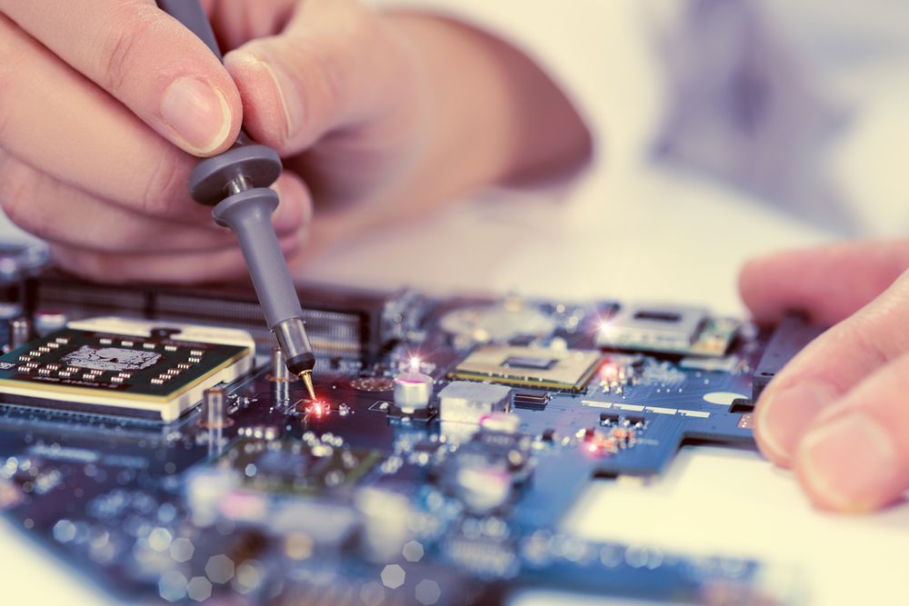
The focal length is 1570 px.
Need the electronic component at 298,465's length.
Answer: The longest visible dimension of the electronic component at 298,465 is 2 centimetres.
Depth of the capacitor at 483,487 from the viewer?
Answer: As far as I can tell, the capacitor at 483,487 is 22 centimetres from the camera.
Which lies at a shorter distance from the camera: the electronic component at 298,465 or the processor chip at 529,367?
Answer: Comparing the electronic component at 298,465 and the processor chip at 529,367, the smaller distance from the camera belongs to the electronic component.
